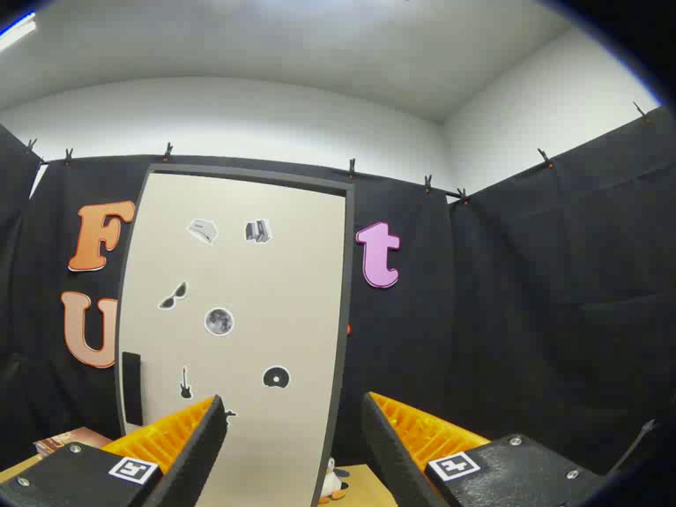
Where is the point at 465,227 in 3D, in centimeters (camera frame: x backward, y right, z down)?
(-114.3, 54.4, -13.3)

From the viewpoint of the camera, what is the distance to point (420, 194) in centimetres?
122.0

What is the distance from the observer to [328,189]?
0.491 metres

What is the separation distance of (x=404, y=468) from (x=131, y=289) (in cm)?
43.0

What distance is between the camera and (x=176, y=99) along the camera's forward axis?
1299 millimetres

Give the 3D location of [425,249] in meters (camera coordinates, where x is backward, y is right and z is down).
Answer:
(-1.133, 0.353, -0.025)

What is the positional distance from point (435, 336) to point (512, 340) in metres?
0.311

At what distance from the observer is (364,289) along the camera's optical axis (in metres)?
1.004

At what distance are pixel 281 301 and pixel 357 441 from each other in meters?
0.825

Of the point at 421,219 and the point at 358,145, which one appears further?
the point at 358,145

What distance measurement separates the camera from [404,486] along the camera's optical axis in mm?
66

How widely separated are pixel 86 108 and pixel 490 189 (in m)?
2.348

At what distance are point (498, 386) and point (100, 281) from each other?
1.420 metres

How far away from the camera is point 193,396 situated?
336mm

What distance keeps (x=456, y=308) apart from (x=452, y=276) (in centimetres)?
14.9

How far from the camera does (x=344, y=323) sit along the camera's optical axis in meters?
0.439

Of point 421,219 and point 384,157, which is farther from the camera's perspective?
point 384,157

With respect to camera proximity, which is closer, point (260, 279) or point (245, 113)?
point (260, 279)

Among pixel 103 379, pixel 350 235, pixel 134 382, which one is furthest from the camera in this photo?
pixel 103 379

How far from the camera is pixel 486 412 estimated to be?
781 millimetres

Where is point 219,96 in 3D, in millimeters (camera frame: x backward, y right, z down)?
(-1394, -654, -1111)

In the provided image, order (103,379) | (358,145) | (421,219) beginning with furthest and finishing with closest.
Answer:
1. (358,145)
2. (421,219)
3. (103,379)

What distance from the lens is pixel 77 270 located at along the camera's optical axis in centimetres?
69.4
